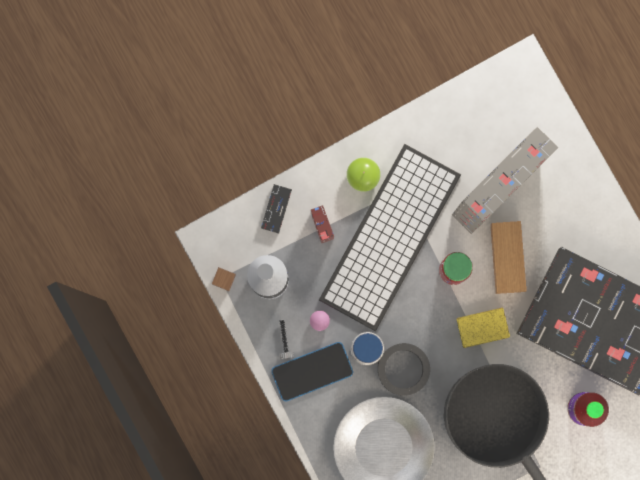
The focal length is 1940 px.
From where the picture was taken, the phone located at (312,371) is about 3.8 m away.
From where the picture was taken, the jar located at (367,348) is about 3.7 m away.
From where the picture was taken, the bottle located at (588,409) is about 3.7 m away.
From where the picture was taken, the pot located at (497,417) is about 3.8 m away.
